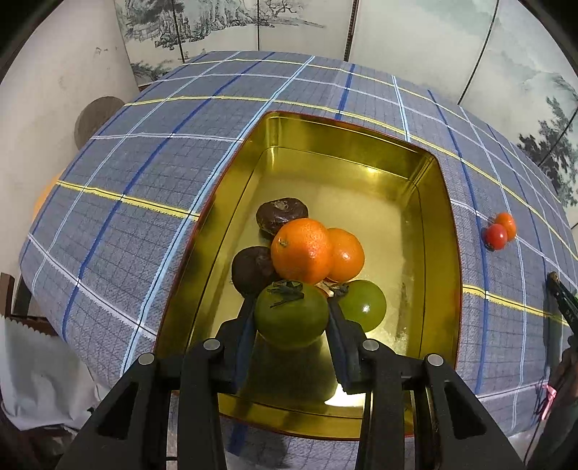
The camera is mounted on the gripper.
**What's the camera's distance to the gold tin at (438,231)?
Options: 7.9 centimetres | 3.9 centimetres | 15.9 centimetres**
15.9 centimetres

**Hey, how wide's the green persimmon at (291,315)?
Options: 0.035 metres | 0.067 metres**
0.035 metres

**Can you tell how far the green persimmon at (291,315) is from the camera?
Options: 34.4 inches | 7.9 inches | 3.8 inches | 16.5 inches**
3.8 inches

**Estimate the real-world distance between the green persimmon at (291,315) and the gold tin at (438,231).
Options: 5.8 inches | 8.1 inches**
5.8 inches

